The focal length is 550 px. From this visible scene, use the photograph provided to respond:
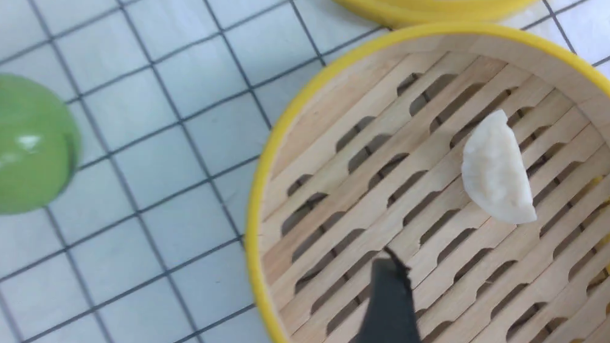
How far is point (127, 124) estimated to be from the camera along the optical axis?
0.322 meters

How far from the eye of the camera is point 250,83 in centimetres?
32.5

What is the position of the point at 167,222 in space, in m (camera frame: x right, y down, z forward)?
(-0.079, 0.029, 0.319)

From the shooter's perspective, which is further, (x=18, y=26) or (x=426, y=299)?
(x=18, y=26)

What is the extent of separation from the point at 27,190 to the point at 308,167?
139 millimetres

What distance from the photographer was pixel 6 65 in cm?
32.7

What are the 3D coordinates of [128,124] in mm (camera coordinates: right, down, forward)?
(-102, -27, 322)

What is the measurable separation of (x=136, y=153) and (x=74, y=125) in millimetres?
36

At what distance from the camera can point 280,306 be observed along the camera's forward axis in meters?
0.287

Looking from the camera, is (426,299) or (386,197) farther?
(386,197)

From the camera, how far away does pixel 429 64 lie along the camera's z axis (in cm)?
30.1

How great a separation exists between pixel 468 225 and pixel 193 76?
0.178m

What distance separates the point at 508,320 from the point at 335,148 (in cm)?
12.9

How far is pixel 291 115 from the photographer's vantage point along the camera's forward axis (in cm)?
25.6

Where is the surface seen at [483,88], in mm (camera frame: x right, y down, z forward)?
(96, -45, 292)

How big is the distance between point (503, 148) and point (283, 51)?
0.457 ft

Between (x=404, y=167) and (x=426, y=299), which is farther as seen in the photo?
(x=404, y=167)

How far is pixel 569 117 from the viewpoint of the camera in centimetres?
28.0

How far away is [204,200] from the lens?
319 mm

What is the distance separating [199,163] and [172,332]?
0.097 metres

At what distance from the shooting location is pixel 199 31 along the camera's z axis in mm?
327
